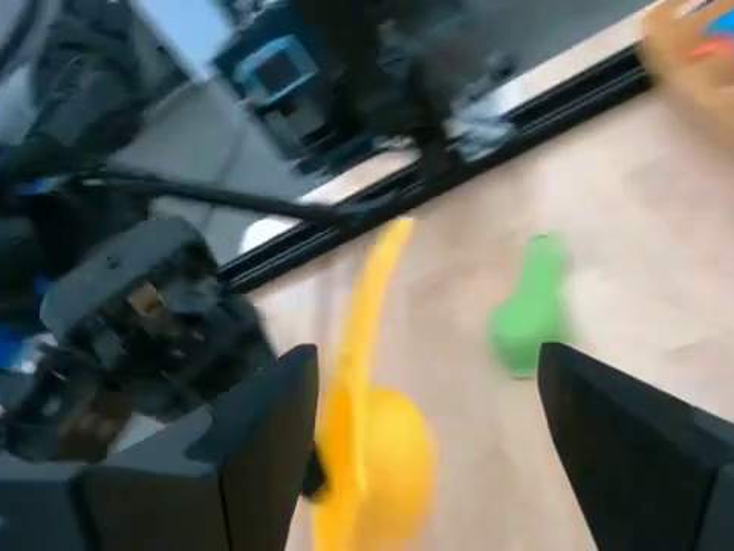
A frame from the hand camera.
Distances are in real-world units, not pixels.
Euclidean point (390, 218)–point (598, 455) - 54.5 cm.
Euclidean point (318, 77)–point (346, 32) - 224.5 cm.
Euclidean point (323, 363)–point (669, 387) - 31.0 cm.
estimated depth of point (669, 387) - 30.9 cm.
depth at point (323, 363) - 50.8 cm.
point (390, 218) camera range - 61.6 cm.
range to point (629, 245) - 39.9 cm.
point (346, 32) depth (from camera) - 46.6 cm.
